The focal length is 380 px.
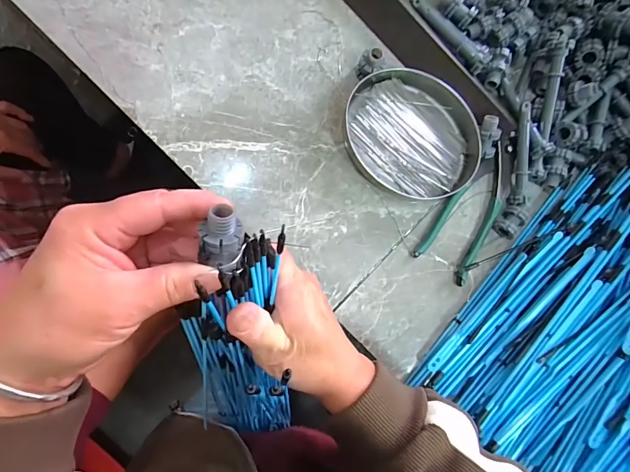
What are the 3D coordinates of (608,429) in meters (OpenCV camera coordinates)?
(0.240, 0.158, 0.314)

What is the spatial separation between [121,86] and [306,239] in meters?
0.224

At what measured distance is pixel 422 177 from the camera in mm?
380

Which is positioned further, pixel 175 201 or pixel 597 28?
pixel 597 28

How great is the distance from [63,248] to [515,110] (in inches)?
15.74

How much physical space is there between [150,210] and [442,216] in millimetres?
286

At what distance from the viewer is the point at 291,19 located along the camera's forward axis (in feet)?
1.241

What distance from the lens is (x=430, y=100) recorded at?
392 millimetres

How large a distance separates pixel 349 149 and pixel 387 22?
0.442ft

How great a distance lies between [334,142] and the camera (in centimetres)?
37.8

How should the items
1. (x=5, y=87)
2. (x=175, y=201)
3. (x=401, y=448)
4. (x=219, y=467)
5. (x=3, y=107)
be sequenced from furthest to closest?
1. (x=5, y=87)
2. (x=3, y=107)
3. (x=219, y=467)
4. (x=401, y=448)
5. (x=175, y=201)

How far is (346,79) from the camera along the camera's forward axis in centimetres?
38.1

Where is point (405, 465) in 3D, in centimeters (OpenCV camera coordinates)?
(5.6, 14.2, 23.7)

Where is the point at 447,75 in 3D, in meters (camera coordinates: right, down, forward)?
(0.133, -0.161, 0.384)

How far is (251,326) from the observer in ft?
0.669

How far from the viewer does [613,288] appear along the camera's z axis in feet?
1.109

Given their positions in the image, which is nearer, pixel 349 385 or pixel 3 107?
pixel 349 385

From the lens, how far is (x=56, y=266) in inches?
6.68

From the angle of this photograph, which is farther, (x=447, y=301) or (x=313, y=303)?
(x=447, y=301)

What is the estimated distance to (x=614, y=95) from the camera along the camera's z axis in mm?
396

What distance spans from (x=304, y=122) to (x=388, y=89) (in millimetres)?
90

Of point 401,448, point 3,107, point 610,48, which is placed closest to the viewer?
point 401,448

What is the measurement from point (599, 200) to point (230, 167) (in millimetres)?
360
